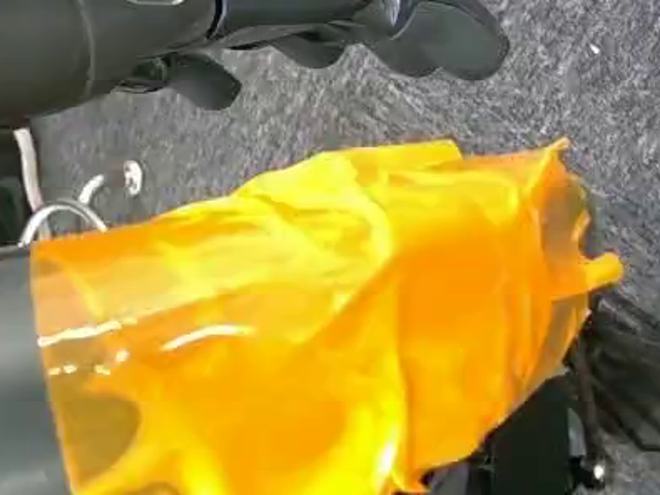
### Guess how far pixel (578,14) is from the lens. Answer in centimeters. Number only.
34.3

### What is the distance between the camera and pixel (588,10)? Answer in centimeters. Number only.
34.0

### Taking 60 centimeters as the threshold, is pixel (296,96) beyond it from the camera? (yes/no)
no

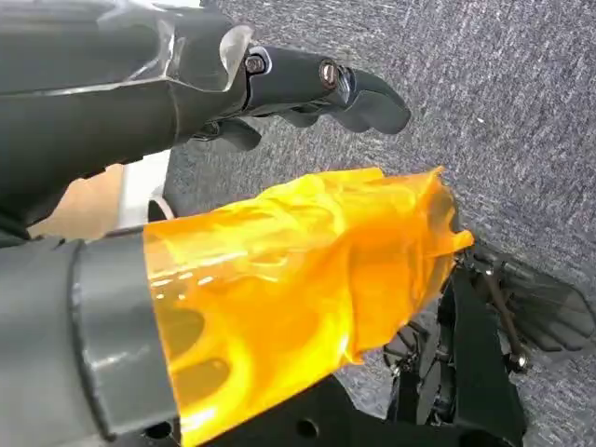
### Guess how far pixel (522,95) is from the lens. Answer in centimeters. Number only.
30.4

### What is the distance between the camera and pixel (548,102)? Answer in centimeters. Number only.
29.3

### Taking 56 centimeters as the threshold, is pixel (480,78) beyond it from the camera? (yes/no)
no

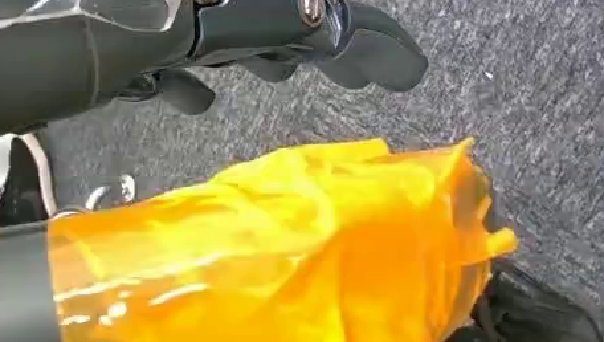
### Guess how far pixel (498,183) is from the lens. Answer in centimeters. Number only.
35.5

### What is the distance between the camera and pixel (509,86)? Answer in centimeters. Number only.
34.9

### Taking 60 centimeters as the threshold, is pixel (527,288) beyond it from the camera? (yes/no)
no

